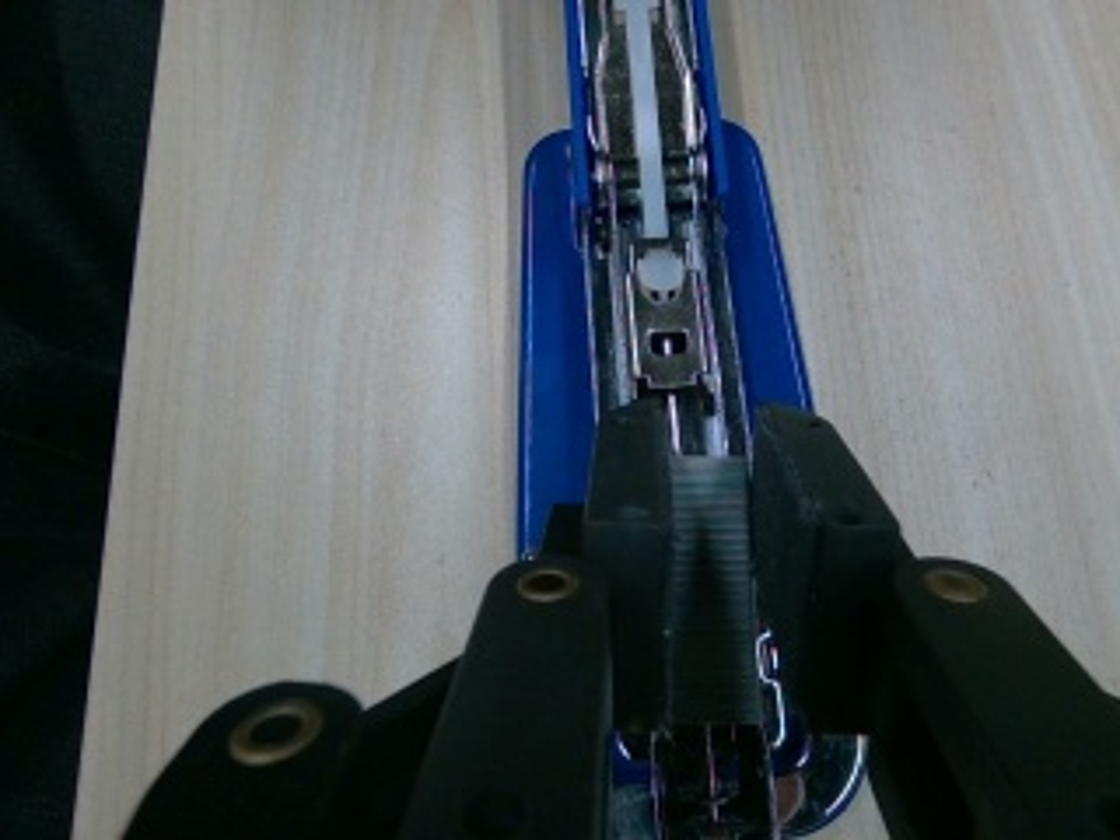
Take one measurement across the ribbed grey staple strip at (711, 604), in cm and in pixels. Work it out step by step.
Actual size ≈ 3.2 cm
Endpoints: (706, 459), (716, 721)
Apparent size = √((716 - 706)² + (721 - 459)²) = 262 px
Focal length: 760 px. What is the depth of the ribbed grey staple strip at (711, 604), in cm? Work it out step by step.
Depth = focal length · actual size / apparent size = 760 · 3.2 / 262 = 9.3 cm
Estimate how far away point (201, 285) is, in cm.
15.5
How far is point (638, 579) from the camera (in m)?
0.07
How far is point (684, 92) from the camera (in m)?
0.13
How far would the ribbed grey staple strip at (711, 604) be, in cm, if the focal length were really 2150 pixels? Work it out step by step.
Depth = focal length · actual size / apparent size = 2150 · 3.2 / 262 = 26.3 cm
